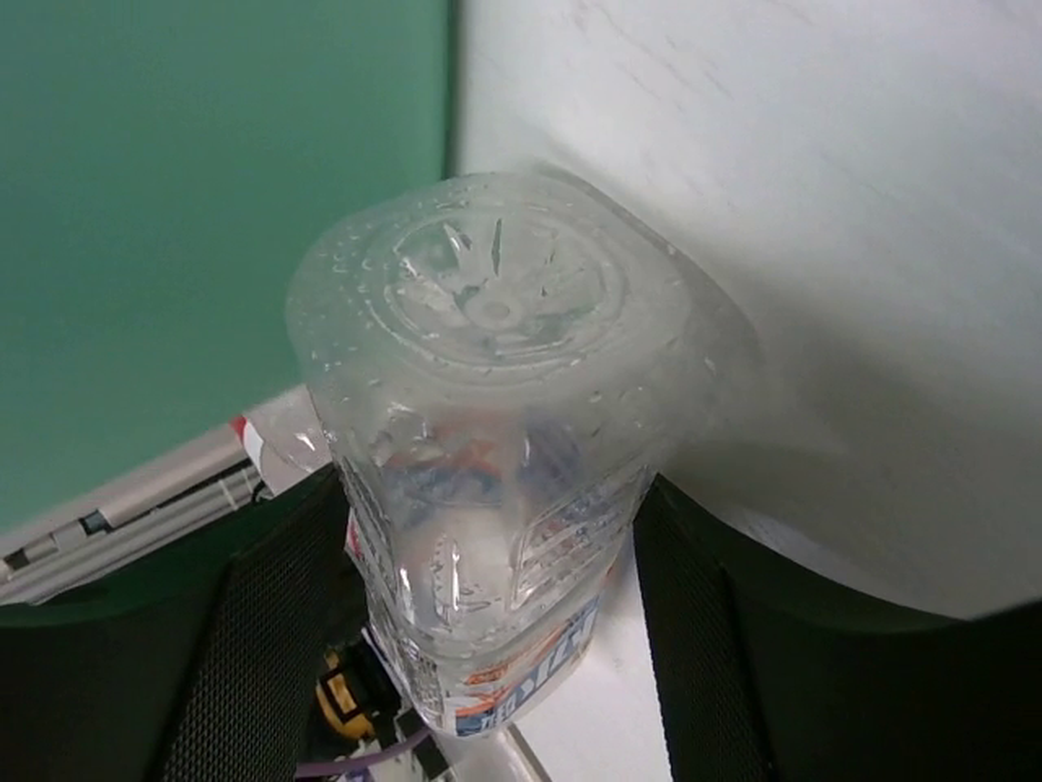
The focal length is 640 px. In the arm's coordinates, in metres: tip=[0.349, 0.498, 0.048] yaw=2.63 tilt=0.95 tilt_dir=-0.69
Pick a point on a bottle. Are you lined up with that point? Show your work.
Bottle: pixel (490, 333)
Where the gripper would land if it went straight down: (587, 422)
Offset right in the picture ≈ 0.012 m (measured parallel to the ground, though from here the point appears left of the landing spot)
Offset up in the picture ≈ 0.052 m
Picture right, in the arm's axes = (cos(yaw), sin(yaw)) = (cos(2.63), sin(2.63)) = (-0.872, 0.490)
Picture up, in the arm's axes = (-sin(yaw), cos(yaw)) = (-0.490, -0.872)
Move = offset right * picture right + offset up * picture up = 0.012 * (-0.872, 0.490) + 0.052 * (-0.490, -0.872) = (-0.036, -0.039) m
Goal = tip + move = (0.349, 0.498) + (-0.036, -0.039) = (0.313, 0.459) m
Distance to move = sqrt((-0.036)^2 + (-0.039)^2) = 0.053 m
Lined up (within 0.02 m)? 0.053 >= 0.02, so no
